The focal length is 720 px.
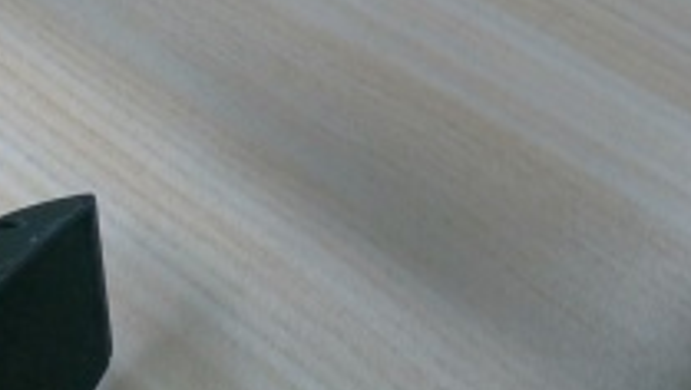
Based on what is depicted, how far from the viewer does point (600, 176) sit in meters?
0.112

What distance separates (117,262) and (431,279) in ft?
0.155

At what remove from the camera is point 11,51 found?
0.130 m

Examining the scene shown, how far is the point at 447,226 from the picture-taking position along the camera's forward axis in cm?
11.0

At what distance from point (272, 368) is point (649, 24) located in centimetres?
8.7

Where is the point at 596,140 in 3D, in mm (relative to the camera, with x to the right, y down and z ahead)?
(41, -9, 115)

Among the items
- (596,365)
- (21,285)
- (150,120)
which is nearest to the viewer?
(21,285)

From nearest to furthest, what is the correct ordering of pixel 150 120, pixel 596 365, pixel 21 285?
pixel 21 285, pixel 596 365, pixel 150 120

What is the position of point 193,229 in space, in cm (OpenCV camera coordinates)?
(-2.3, 0.5, 11.2)

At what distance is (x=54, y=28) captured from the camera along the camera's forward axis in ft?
0.434

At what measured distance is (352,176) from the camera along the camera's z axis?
114 mm

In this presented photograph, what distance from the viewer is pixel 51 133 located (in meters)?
0.122

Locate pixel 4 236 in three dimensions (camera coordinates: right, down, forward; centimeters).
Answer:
(-3.4, 0.4, 7.3)

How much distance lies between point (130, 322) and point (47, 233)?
36mm

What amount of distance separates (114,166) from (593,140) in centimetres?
7.8

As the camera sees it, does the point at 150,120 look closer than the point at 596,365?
No

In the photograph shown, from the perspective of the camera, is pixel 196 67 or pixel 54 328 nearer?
pixel 54 328

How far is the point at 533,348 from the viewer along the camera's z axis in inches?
3.95

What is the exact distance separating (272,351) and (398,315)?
0.018m

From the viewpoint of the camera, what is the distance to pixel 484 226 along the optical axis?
4.30 inches

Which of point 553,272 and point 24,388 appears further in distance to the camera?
point 553,272

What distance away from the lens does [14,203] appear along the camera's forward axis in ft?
0.381

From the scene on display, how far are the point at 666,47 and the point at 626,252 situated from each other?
4.1 centimetres
